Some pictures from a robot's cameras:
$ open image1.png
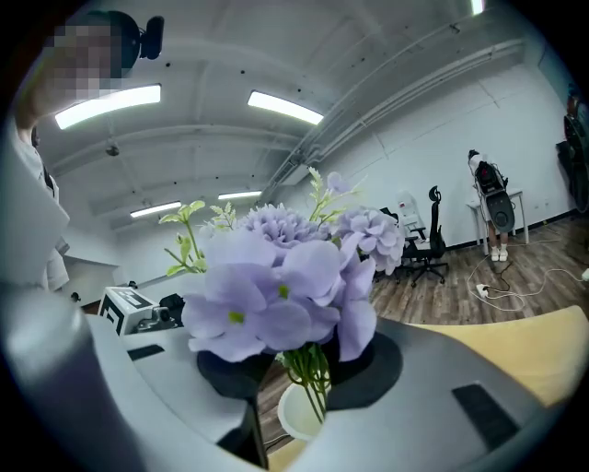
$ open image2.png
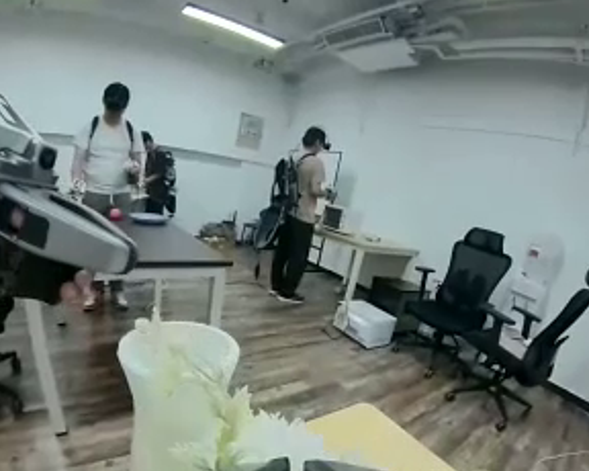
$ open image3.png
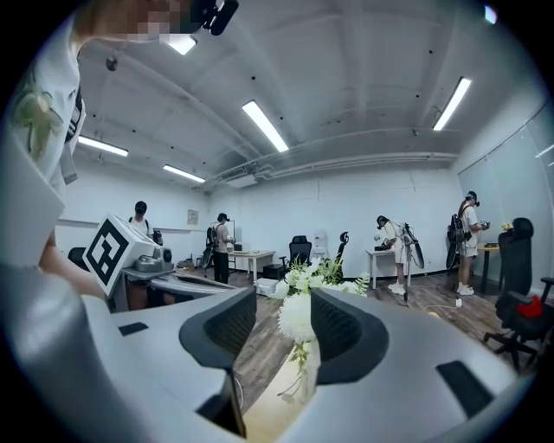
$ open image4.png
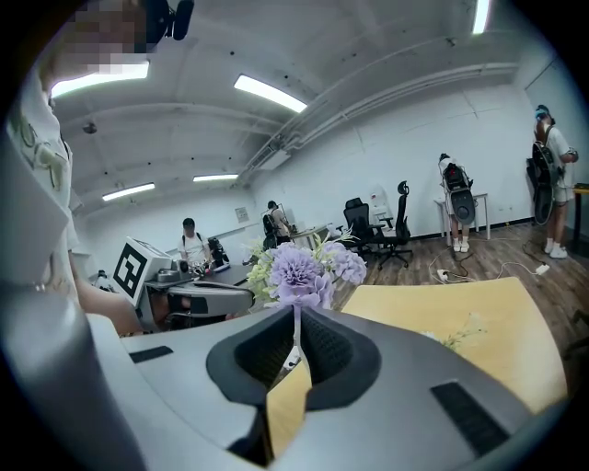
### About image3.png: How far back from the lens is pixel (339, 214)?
approx. 3.5 m

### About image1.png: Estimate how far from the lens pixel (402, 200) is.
approx. 2.5 m

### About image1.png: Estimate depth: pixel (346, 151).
approx. 3.3 m

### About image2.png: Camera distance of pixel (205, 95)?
approx. 5.4 m

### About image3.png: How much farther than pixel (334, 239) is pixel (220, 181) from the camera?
approx. 1.0 m

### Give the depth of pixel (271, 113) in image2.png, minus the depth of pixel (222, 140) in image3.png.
3.2 m

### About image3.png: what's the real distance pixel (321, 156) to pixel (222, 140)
approx. 2.8 m

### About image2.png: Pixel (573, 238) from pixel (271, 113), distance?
approx. 5.3 m

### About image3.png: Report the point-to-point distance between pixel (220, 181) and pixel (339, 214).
approx. 4.2 m

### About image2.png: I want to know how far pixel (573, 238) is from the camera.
approx. 2.4 m

